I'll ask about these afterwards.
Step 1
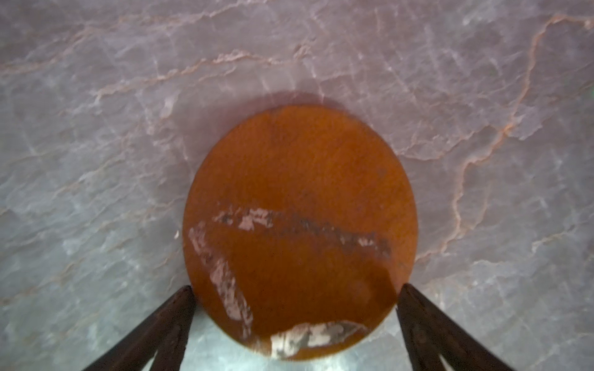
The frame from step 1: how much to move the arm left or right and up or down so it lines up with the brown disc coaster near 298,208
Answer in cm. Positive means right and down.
+0.4, -3.3
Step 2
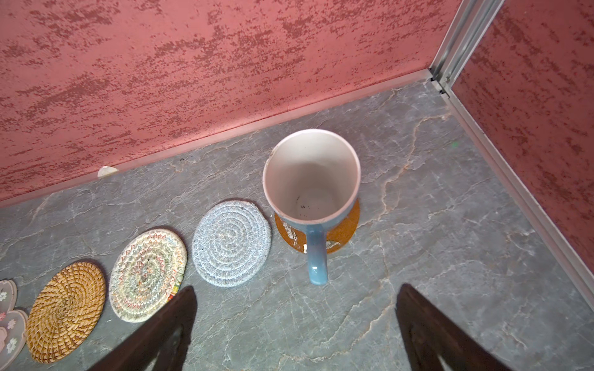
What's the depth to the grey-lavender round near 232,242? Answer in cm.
27.4
